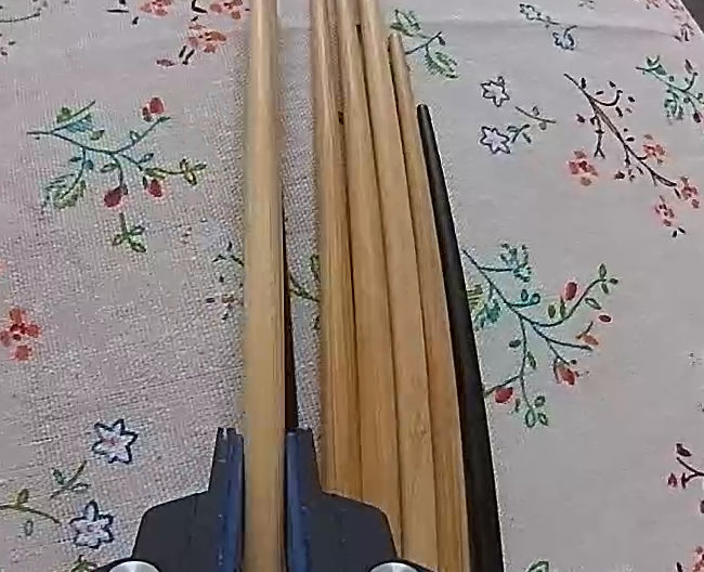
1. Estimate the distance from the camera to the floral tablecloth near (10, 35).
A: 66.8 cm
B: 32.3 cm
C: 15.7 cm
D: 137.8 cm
C
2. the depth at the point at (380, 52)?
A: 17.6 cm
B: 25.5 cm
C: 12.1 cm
A
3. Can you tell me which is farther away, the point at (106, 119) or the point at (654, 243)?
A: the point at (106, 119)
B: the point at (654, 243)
B
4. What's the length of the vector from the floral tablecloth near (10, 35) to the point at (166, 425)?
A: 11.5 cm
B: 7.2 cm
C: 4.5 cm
A
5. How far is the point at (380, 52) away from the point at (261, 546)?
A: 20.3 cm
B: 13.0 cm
B
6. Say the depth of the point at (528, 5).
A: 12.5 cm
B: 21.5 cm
B
